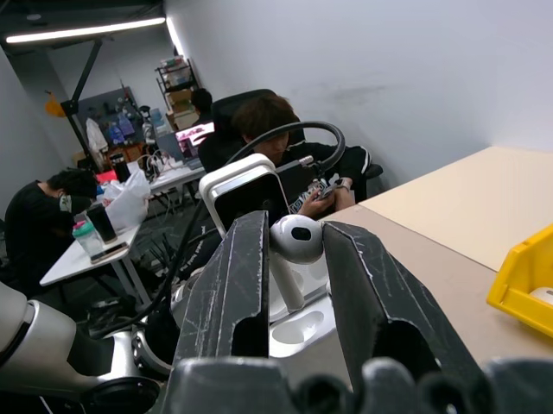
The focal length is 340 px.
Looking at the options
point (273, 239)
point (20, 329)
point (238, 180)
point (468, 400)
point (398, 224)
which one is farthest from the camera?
point (398, 224)

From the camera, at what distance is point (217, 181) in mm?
195

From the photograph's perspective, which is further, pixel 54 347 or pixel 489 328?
pixel 489 328

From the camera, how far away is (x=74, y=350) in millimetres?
279

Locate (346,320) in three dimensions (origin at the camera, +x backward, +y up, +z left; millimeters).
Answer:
(-77, -26, -17)

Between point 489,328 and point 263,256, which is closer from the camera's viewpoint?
point 263,256

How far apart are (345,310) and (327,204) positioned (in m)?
1.048

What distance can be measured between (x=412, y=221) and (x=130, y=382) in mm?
528

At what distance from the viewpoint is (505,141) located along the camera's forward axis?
30.85 inches

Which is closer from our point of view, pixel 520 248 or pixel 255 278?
pixel 255 278

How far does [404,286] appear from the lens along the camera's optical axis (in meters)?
0.066

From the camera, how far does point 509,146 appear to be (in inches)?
30.80

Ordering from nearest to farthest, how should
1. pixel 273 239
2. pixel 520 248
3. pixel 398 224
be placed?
pixel 273 239 → pixel 520 248 → pixel 398 224

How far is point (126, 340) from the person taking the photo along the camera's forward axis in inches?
12.45

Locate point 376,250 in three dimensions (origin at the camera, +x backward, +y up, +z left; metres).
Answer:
(-0.075, -0.010, -0.023)

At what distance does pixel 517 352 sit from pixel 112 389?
1.209 ft

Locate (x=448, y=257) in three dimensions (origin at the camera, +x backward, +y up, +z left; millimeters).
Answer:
(-494, -77, -257)

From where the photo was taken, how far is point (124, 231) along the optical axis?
155.0 centimetres

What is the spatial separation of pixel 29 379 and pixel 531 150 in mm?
926

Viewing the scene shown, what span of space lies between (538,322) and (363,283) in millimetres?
350

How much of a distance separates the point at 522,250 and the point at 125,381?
39.8cm

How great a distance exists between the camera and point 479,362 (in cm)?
32.1

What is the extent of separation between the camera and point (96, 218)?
140.4cm
